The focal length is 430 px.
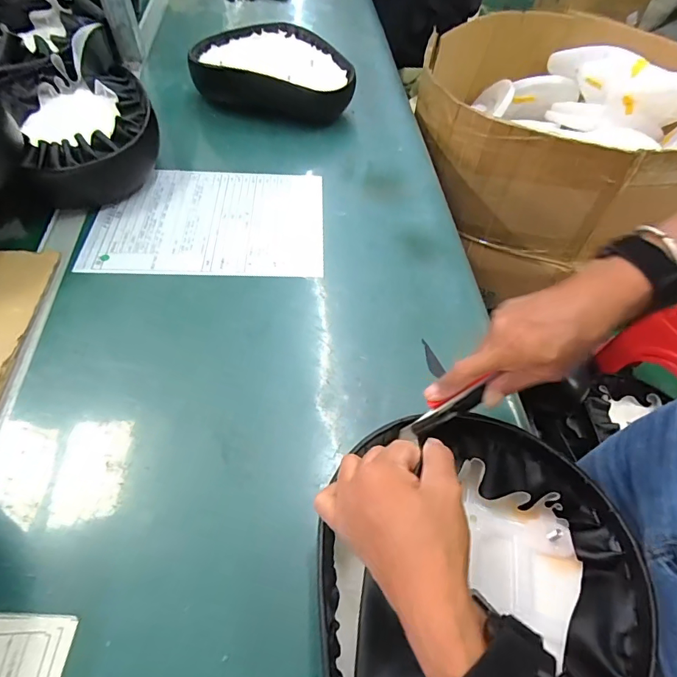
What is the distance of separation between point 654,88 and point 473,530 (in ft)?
3.60

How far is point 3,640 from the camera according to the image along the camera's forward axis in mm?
318

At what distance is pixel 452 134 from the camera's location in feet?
2.51

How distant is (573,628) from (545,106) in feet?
4.12

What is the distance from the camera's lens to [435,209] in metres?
0.62

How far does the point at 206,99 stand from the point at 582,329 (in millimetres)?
729

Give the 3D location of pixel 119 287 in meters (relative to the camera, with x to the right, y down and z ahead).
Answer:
(-0.254, -0.059, 0.511)

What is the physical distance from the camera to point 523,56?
45.07 inches

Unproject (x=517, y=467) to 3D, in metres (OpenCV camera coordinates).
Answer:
(0.143, 0.103, 0.344)

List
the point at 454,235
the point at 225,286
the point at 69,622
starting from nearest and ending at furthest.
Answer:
the point at 69,622 < the point at 225,286 < the point at 454,235

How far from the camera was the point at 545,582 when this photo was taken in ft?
1.01

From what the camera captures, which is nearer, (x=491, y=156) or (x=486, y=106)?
(x=491, y=156)

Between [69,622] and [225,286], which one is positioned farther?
[225,286]

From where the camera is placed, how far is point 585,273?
0.31 m

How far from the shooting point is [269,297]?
0.52 metres

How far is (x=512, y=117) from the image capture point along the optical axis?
1.17 metres

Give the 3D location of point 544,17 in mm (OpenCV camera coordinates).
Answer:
(503, -784, 1038)

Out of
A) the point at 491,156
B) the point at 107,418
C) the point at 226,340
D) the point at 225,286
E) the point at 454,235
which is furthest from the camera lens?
the point at 491,156

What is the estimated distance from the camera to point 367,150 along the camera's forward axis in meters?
0.71

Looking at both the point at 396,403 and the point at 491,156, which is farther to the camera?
the point at 491,156

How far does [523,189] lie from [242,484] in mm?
663

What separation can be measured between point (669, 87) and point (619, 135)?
0.12 metres

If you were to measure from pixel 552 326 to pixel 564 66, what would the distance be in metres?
1.13
